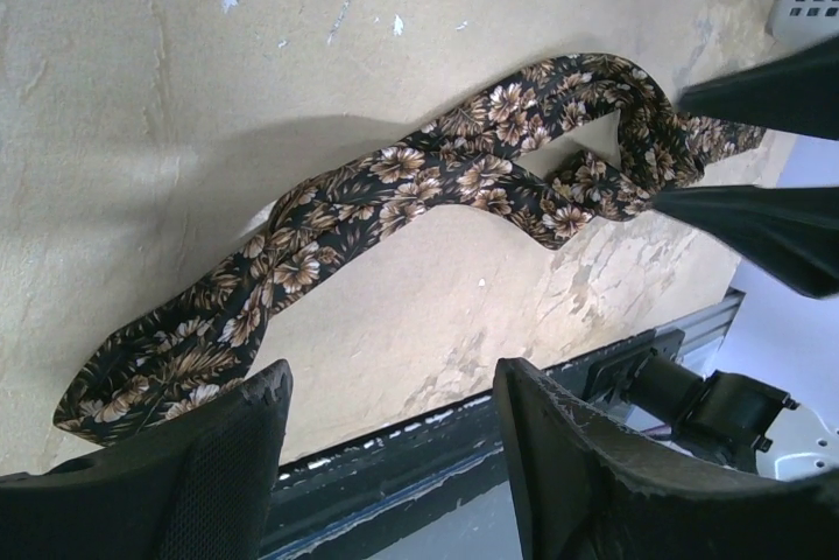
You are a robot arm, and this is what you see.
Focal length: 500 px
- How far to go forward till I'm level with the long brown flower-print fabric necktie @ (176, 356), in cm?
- 2.9 cm along the approach axis.
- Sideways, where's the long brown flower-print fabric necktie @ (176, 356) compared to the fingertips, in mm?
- Best guess: 91 mm to the left.
